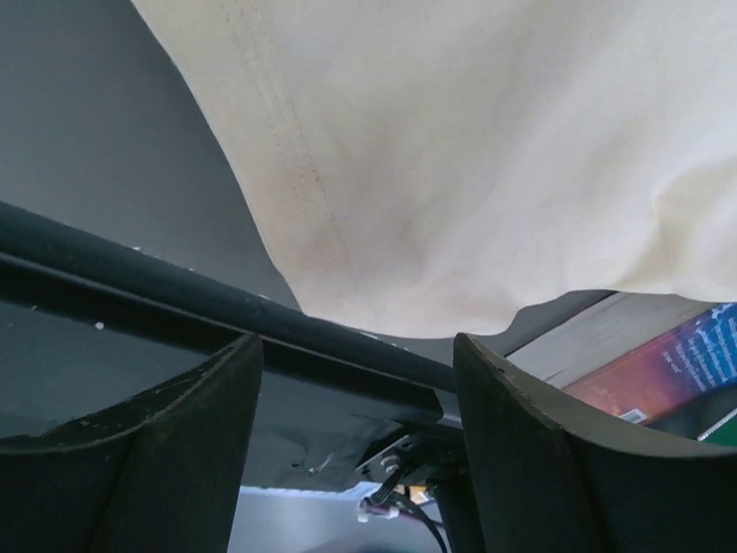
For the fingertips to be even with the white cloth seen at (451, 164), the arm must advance 4.4 centimeters.
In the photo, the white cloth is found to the right of the gripper.
